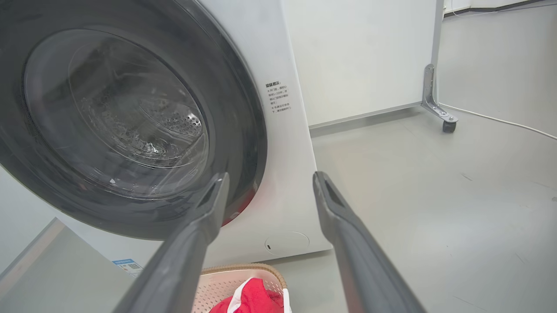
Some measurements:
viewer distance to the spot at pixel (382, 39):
83.4 centimetres
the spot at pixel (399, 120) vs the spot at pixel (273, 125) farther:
the spot at pixel (399, 120)
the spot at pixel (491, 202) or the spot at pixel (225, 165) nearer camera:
the spot at pixel (225, 165)
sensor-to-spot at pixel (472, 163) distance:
70.6 centimetres
